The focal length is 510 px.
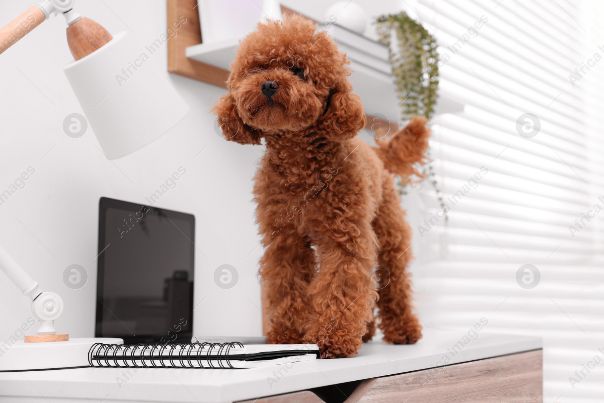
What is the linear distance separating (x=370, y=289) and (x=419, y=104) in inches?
47.6

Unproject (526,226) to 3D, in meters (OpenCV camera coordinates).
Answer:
(1.04, 0.12, 2.34)

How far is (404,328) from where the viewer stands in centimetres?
126

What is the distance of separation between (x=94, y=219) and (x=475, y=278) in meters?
1.65

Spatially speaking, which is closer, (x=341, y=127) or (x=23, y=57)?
(x=341, y=127)

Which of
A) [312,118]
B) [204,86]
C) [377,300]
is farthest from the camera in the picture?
[204,86]

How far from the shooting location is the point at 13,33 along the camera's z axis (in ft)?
2.58

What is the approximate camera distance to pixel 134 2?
1.34 meters

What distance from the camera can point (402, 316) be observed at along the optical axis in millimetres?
1265

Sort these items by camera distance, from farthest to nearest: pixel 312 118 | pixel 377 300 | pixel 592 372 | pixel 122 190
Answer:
1. pixel 592 372
2. pixel 122 190
3. pixel 377 300
4. pixel 312 118

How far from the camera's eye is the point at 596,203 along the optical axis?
232cm

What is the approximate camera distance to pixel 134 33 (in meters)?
1.34

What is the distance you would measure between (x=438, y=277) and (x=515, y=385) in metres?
0.94

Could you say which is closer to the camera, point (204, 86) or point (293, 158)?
point (293, 158)

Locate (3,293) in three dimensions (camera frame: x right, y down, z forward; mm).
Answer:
(-595, 184, 1010)

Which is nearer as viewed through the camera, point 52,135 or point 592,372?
point 52,135

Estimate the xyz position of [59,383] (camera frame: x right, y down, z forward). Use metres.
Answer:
(-0.33, 0.25, 0.70)

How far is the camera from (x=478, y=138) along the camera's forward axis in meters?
2.35

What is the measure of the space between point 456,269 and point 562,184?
0.70 metres

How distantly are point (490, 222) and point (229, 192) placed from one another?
1310mm

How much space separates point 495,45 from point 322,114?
1.86 m

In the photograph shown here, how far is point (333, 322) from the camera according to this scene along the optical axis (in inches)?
37.2

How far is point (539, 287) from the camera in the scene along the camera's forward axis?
2.26 m
